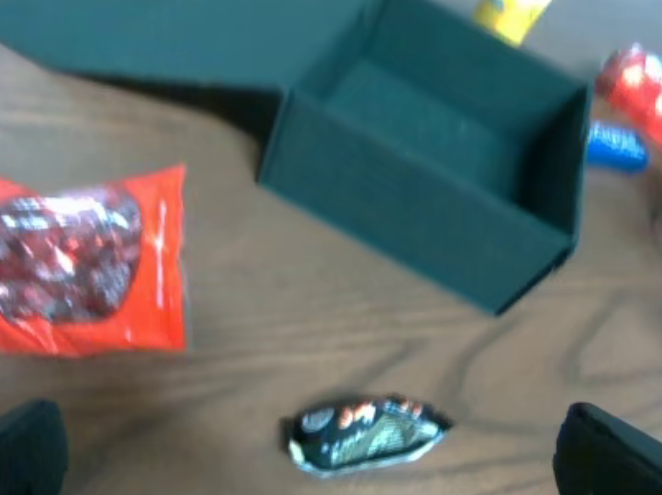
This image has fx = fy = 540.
1. How big is the dark packet at pixel column 363, row 434 along its longest side?
(a) 81mm (b) 53mm (c) 125mm
(a) 81mm
2. I'd like to know the width of the dark packet at pixel column 363, row 434.
(a) 17mm (b) 33mm
(b) 33mm
